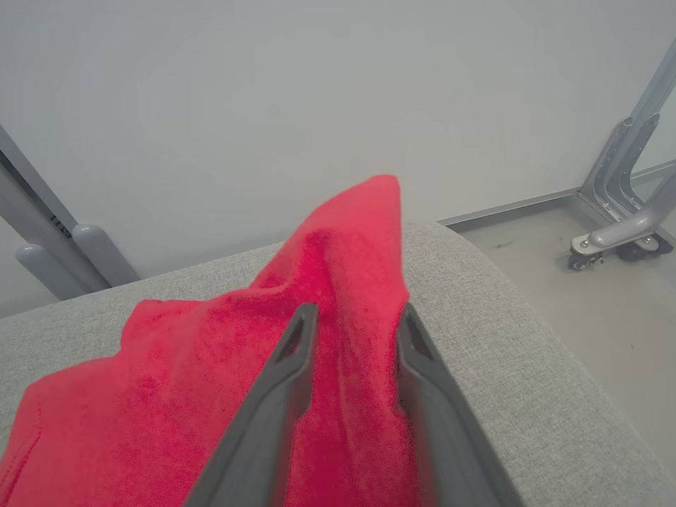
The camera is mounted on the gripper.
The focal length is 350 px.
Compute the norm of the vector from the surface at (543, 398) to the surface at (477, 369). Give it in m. Approximately 0.041 metres.
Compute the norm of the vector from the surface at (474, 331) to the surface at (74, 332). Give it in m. Approximately 0.284 metres.
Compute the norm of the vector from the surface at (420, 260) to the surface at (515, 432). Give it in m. Approximately 0.137 metres.
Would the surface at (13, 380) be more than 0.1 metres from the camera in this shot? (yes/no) Yes.
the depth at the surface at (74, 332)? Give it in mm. Approximately 250 millimetres.
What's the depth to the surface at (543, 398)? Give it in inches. Approximately 8.0 inches.
